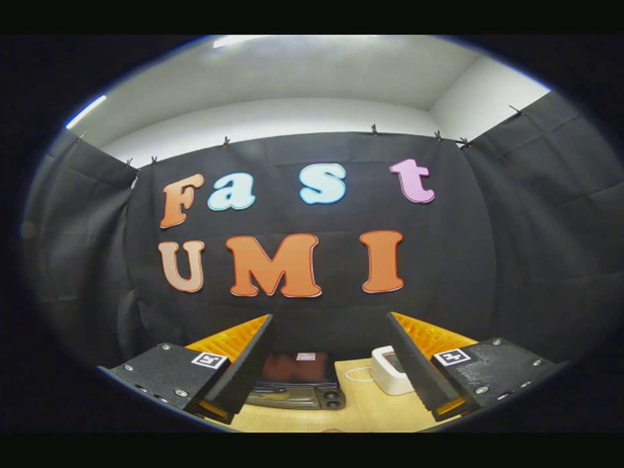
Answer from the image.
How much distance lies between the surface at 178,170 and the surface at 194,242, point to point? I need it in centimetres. 43.4 cm.
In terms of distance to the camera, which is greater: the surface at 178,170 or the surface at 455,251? The surface at 178,170.
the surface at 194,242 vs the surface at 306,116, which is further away The surface at 306,116.
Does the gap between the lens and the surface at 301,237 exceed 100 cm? No.
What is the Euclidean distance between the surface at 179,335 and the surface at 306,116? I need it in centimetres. 170.2 cm.
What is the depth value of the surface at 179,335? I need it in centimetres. 74.0 cm.
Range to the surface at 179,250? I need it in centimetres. 78.7 cm.
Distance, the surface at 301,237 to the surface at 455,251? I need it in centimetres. 61.3 cm.
